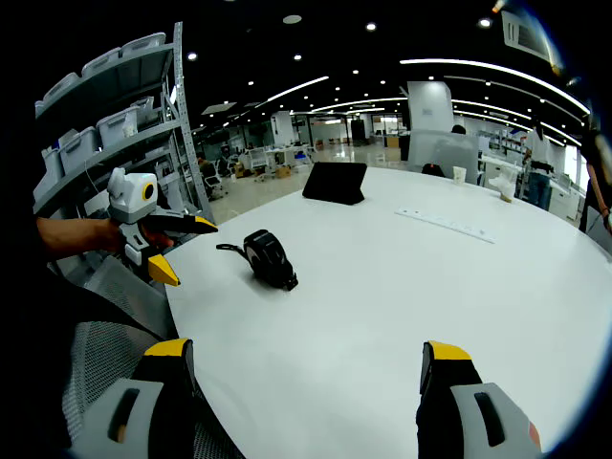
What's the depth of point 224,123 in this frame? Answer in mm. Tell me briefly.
The distance between the lens and point 224,123 is 4918 millimetres.

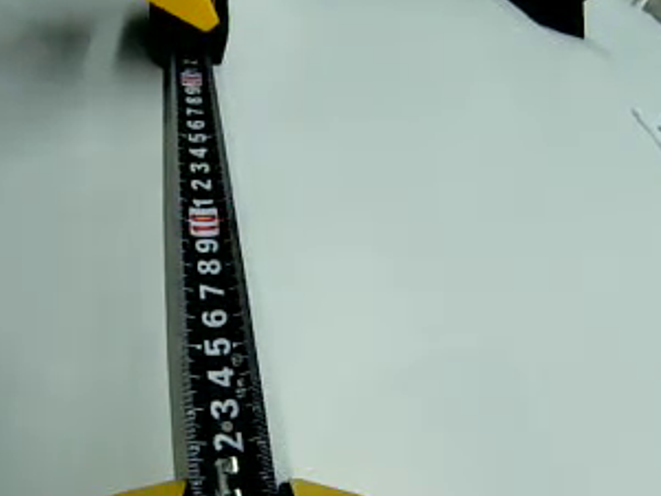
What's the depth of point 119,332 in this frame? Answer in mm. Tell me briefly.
The distance between the lens and point 119,332 is 146 millimetres.

